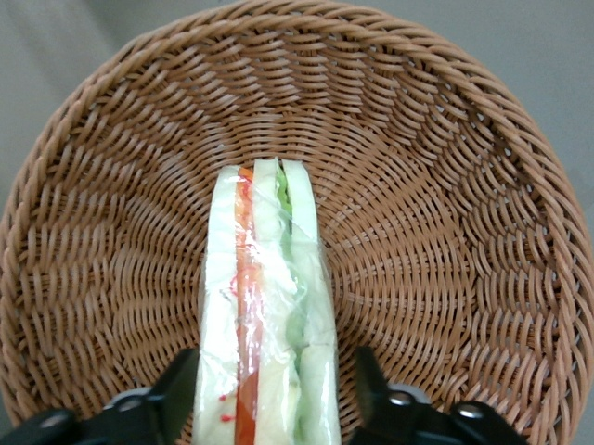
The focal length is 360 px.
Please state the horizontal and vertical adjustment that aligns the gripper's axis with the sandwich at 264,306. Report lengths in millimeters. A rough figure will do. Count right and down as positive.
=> 0, -30
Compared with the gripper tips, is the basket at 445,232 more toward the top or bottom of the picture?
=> top
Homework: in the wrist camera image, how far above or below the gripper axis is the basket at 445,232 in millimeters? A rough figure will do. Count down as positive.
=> -42
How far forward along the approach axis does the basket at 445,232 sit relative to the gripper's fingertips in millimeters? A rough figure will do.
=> 51
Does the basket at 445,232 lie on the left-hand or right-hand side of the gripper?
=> right
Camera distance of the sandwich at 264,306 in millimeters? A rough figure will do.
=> 129
